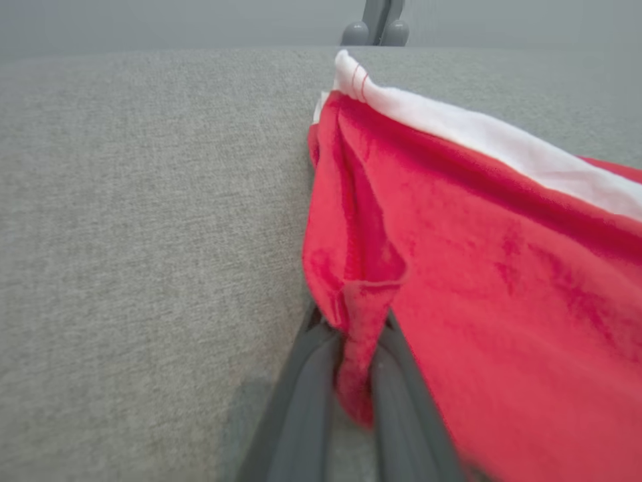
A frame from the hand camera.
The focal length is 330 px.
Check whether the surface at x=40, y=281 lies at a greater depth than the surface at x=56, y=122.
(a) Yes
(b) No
b
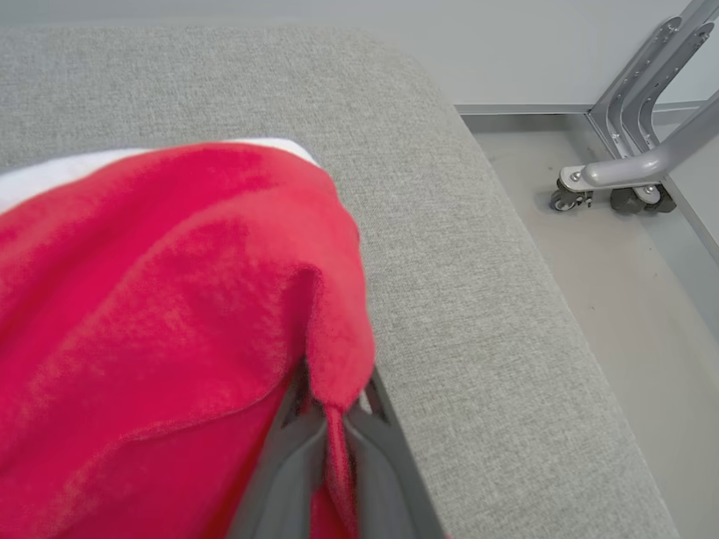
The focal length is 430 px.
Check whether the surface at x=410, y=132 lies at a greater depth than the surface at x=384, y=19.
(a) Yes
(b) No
b
